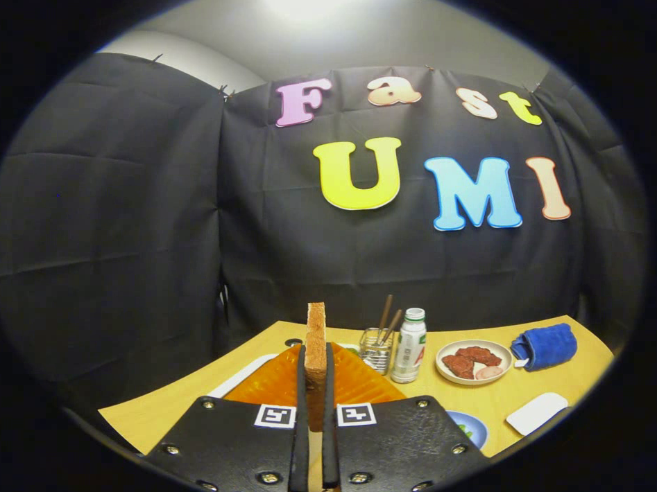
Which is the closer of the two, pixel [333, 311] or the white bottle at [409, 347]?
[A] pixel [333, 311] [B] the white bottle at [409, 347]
B
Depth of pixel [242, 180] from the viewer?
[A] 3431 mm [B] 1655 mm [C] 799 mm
C
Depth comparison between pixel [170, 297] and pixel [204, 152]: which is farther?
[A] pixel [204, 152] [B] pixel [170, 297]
A
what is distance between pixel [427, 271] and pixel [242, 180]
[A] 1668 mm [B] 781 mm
B
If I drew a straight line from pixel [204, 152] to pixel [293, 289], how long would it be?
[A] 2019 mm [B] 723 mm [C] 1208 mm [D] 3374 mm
B
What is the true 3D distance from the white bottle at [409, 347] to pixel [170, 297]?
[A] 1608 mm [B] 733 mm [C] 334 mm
B
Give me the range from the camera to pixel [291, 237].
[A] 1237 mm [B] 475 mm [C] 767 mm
C
